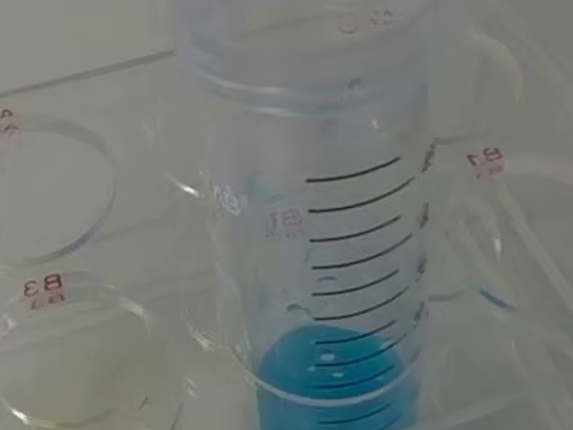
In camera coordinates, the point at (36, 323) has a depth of 0.208 m.
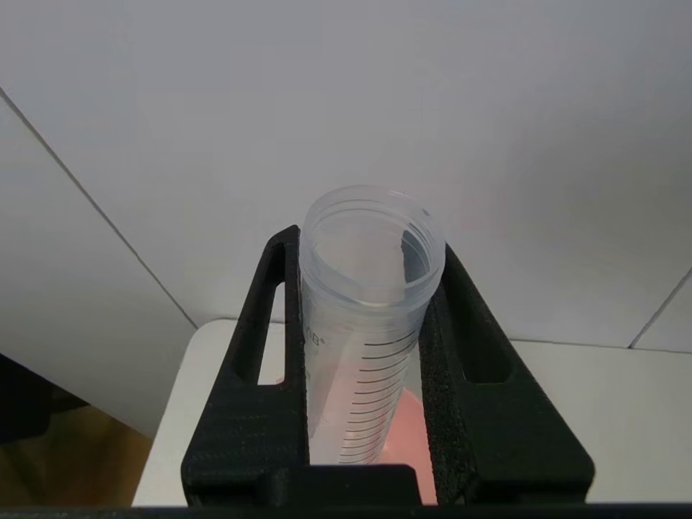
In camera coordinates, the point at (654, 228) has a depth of 0.275 m.
